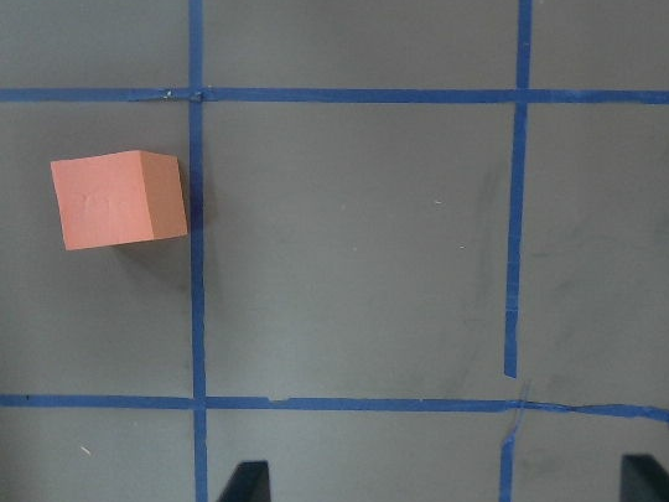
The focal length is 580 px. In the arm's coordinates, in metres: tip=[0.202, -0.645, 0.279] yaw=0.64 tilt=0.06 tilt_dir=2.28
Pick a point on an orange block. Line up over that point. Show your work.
Orange block: pixel (117, 198)
Spot straight below the gripper: (419, 321)
Gap right in the picture ≈ -0.198 m
Gap up in the picture ≈ 0.095 m
Picture right, in the arm's axes = (cos(yaw), sin(yaw)) = (cos(0.64), sin(0.64)) = (0.802, 0.597)
Picture up, in the arm's axes = (-sin(yaw), cos(yaw)) = (-0.597, 0.802)
Move = gap right * picture right + gap up * picture up = -0.198 * (0.802, 0.597) + 0.095 * (-0.597, 0.802) = (-0.216, -0.042) m
New position = tip + move = (0.202, -0.645) + (-0.216, -0.042) = (-0.014, -0.687) m
Distance to move = sqrt((-0.216)^2 + (-0.042)^2) = 0.220 m
Lined up before moving (within 0.02 m)? 0.220 >= 0.02, so no
